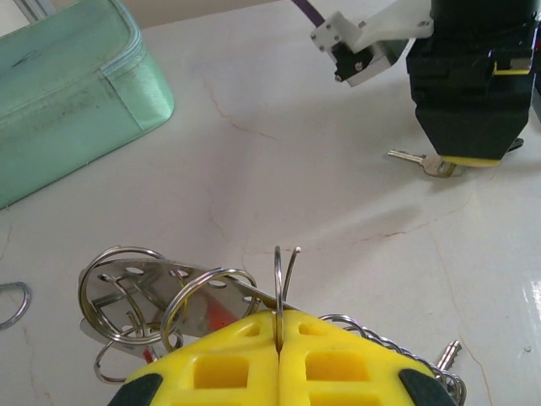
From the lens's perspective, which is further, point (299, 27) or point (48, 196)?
point (299, 27)

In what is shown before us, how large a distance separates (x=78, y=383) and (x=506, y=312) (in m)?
0.273

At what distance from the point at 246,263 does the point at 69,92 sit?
247 mm

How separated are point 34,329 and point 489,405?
310 mm

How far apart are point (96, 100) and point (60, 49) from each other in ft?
0.298

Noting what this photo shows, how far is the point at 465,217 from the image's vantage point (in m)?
0.260

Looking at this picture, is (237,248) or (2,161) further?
(2,161)

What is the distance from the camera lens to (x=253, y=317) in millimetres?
87

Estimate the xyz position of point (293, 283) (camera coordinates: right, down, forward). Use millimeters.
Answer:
(16, 55, 262)

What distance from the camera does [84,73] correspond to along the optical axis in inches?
14.41

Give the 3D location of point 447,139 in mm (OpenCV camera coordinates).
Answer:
(110, -39, 232)

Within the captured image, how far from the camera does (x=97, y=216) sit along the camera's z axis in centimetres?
36.0

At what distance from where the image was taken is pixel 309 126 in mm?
362

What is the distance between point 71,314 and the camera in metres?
0.295

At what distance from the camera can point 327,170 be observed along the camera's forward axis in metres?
0.320

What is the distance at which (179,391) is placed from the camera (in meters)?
0.062

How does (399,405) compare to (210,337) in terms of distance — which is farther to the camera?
(210,337)
